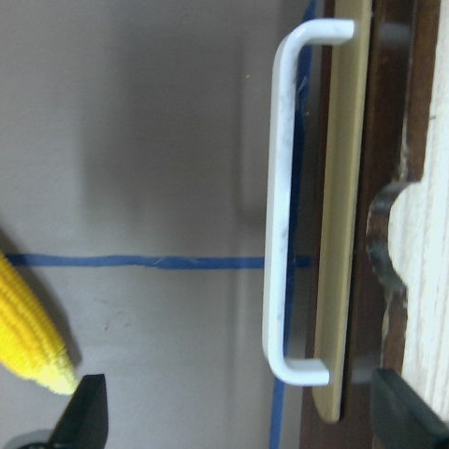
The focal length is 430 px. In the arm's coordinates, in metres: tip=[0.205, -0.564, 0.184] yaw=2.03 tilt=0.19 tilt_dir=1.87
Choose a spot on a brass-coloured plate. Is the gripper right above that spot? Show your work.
Brass-coloured plate: at (350, 56)
Where the gripper would land: (176, 266)
Offset right in the image ≈ 0.054 m
Offset up in the image ≈ 0.121 m
Image right, in the arm's axes = (cos(yaw), sin(yaw)) = (cos(2.03), sin(2.03)) = (-0.443, 0.896)
Image up, in the arm's axes = (-sin(yaw), cos(yaw)) = (-0.896, -0.443)
Move = offset right × image right + offset up × image up = 0.054 × (-0.443, 0.896) + 0.121 × (-0.896, -0.443) = (-0.132, -0.005) m
Goal = tip + move = (0.205, -0.564) + (-0.132, -0.005) = (0.073, -0.569) m
Distance to move = √((-0.132)² + (-0.005)²) = 0.132 m
Lined up (within 0.02 m)? 0.132 ≥ 0.02, so no
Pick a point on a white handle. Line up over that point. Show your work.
White handle: at (325, 32)
Where the gripper would land: (176, 266)
Offset right in the image ≈ 0.046 m
Offset up in the image ≈ 0.131 m
Image right, in the arm's axes = (cos(yaw), sin(yaw)) = (cos(2.03), sin(2.03)) = (-0.443, 0.896)
Image up, in the arm's axes = (-sin(yaw), cos(yaw)) = (-0.896, -0.443)
Move = offset right × image right + offset up × image up = 0.046 × (-0.443, 0.896) + 0.131 × (-0.896, -0.443) = (-0.138, -0.017) m
Goal = tip + move = (0.205, -0.564) + (-0.138, -0.017) = (0.067, -0.581) m
Distance to move = √((-0.138)² + (-0.017)²) = 0.139 m
Lined up before the move (within 0.02 m)? 0.139 ≥ 0.02, so no
